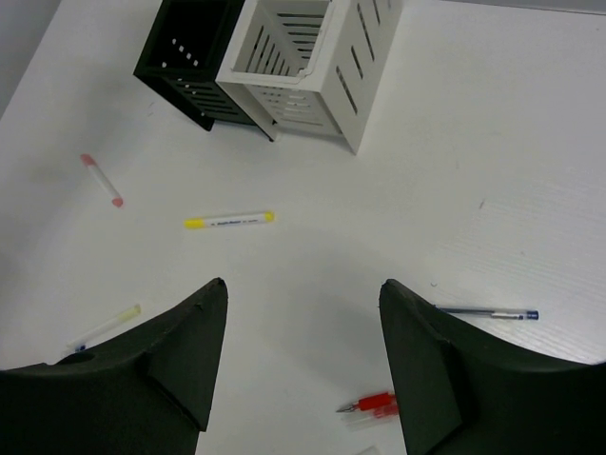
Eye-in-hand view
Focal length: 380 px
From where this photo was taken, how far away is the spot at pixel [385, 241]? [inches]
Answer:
Around 15.1 inches.
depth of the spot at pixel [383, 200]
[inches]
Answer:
Somewhere near 15.5 inches.
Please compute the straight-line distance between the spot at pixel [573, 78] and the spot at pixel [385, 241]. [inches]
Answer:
roughly 9.3 inches
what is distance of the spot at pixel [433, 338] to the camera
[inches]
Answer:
3.4 inches from the camera.
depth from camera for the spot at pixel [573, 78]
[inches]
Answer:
Somewhere near 13.8 inches.
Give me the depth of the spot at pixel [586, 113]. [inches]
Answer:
It's about 13.4 inches away.
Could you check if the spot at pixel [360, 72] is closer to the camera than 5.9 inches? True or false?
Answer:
false
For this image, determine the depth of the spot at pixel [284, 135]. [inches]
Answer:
It's roughly 18.0 inches from the lens.
